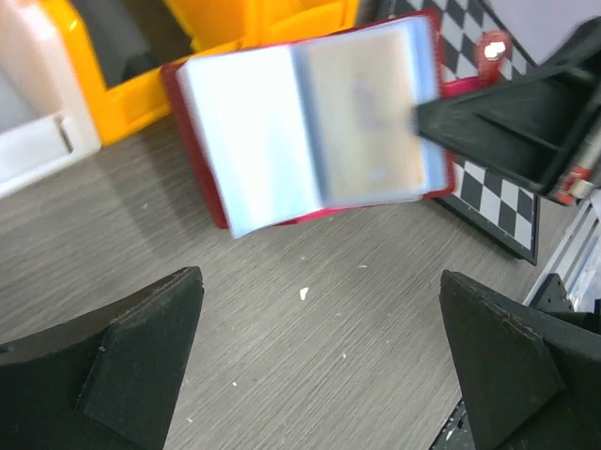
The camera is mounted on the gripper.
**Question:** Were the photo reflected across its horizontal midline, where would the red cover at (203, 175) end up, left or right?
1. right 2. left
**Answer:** 2

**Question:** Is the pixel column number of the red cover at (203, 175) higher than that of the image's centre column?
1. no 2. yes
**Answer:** 1

